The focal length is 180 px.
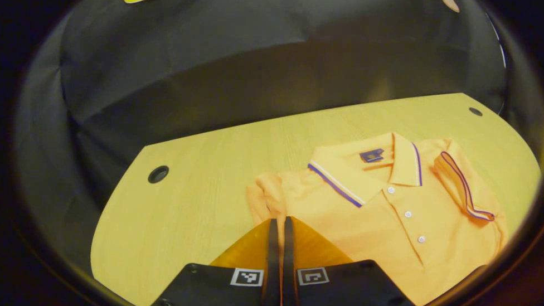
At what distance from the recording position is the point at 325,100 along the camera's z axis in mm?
390

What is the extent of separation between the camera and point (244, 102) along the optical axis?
39.1 cm

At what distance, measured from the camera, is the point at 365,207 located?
0.185 metres

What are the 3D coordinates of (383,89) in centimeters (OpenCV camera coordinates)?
(28.3, -18.0, 36.4)

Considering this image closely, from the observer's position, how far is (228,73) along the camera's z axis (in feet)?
1.111

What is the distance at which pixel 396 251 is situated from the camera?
0.127m

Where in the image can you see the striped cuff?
(466, 195)

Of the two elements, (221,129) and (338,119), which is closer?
(338,119)

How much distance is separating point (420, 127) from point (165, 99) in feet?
1.978

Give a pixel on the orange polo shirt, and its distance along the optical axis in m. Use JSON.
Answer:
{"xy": [397, 226], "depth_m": 0.150}

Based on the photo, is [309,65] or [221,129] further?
[221,129]

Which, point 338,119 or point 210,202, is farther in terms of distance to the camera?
point 338,119

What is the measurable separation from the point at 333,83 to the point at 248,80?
189mm

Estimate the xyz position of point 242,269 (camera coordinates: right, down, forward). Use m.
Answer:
(-0.016, 0.066, 0.071)

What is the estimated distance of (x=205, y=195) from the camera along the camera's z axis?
0.860 ft

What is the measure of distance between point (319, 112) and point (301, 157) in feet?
0.536

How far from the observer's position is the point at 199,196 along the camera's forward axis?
26.4 centimetres

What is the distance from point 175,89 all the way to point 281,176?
0.340 metres

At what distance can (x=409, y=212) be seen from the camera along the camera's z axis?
0.157m
